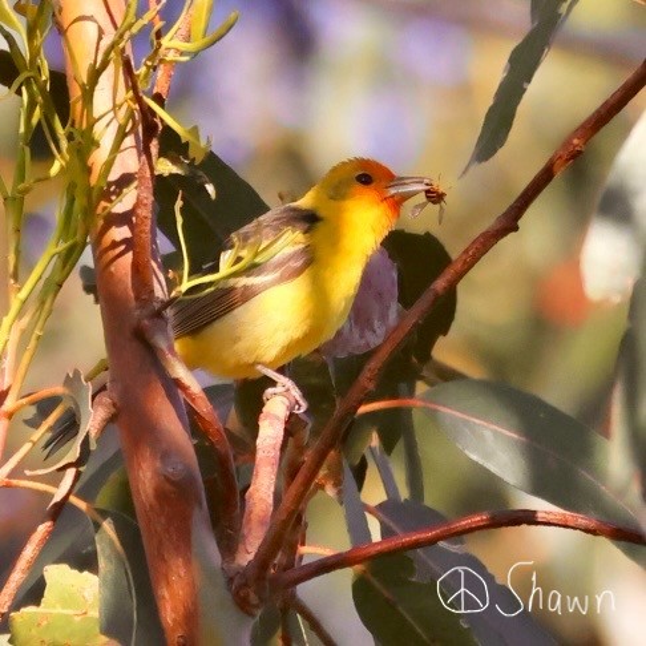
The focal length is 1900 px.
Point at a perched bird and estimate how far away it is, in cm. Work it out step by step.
Position in the image: (287, 278)
Endpoints: (51, 453), (423, 177)
Size in the image = √((423 − 51)² + (453 − 177)²) = 463 px
Real size ≈ 17.0 cm
Depth = focal length × real size ÷ size in the image = 1900 × 17.0 ÷ 463 = 69.8 cm
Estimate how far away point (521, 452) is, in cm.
56.9
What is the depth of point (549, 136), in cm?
90.4
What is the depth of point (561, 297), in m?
0.798
